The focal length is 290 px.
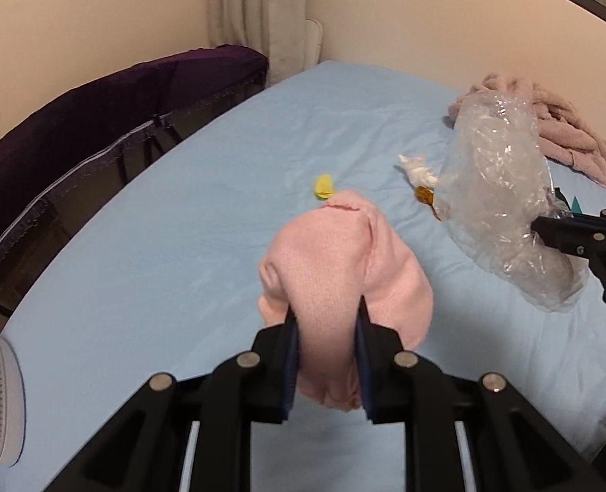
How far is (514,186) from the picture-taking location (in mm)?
126

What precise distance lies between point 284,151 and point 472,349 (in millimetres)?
457

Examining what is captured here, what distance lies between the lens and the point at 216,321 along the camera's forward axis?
1.073 feet

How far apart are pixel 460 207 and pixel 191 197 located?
431 millimetres

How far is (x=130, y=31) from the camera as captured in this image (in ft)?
2.14

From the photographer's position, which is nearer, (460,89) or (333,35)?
(460,89)

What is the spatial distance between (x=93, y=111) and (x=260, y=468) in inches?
29.76

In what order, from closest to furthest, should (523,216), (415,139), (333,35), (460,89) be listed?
(523,216) → (415,139) → (460,89) → (333,35)

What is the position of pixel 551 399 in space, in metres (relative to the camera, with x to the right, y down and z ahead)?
(0.305, 0.201, 0.224)

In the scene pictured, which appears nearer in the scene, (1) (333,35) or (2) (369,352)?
(2) (369,352)

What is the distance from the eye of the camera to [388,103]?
2.191 feet

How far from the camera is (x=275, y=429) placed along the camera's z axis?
0.824 feet

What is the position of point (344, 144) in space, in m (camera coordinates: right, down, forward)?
(0.078, -0.198, 0.539)

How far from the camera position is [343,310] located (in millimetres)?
101

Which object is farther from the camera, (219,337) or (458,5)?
(458,5)

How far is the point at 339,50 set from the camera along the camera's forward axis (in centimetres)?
91.3

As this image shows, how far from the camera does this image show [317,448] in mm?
238

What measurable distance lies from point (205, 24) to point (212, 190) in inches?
37.30

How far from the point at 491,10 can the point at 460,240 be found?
0.94 metres

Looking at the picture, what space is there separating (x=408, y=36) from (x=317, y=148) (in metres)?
0.65

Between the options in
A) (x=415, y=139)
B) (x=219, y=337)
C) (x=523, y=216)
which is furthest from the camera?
(x=415, y=139)

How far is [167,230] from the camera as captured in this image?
420 mm

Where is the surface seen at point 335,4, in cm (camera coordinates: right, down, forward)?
(9.4, -86.6, 77.5)
